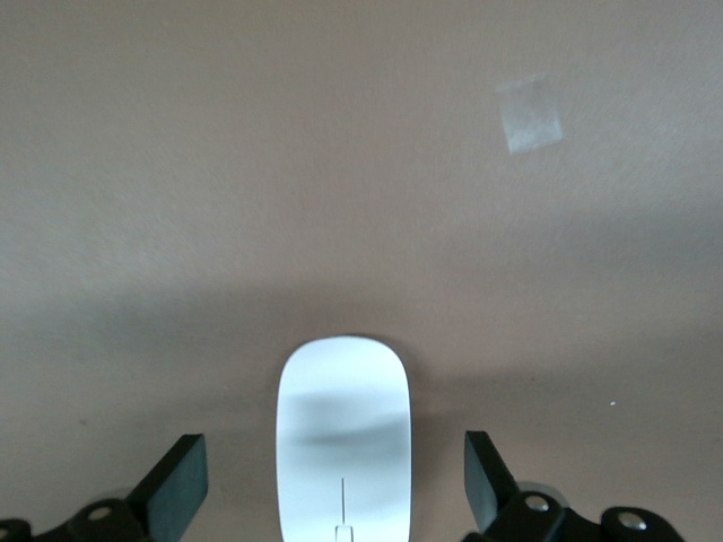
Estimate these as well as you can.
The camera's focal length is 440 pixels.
In this picture, how far from the camera is point column 9, row 358 in inches? No need to be exact. Digits only.
8
How far does the mouse located at column 342, row 438 sit from point column 15, row 185 in inches? No need to be exact. Digits only.
7
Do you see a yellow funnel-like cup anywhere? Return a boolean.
false
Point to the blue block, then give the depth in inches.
not in frame
